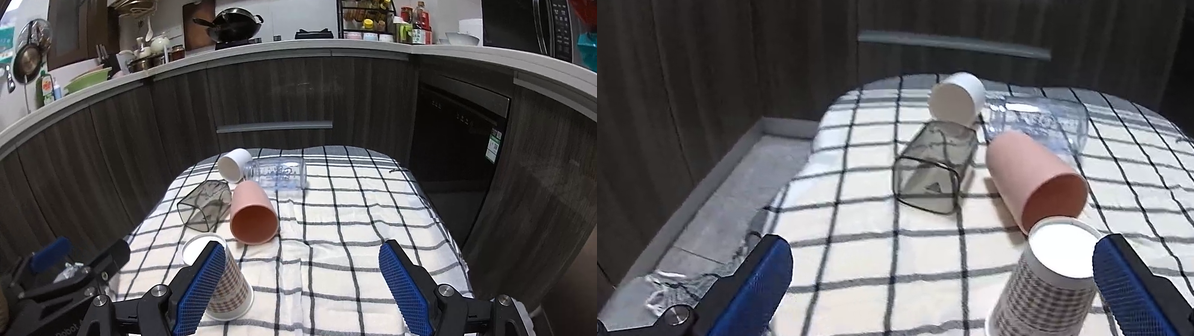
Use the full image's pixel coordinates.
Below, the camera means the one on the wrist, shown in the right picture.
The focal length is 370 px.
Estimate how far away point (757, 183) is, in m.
1.110
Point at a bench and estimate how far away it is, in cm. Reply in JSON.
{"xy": [885, 327], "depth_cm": 24.4}
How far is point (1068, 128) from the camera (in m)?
0.435
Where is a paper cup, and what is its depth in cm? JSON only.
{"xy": [1040, 300], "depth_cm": 19.5}
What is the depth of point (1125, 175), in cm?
44.2
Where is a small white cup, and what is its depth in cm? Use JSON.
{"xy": [956, 98], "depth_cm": 48.9}
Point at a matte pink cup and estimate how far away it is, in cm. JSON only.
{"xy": [1033, 179], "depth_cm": 31.6}
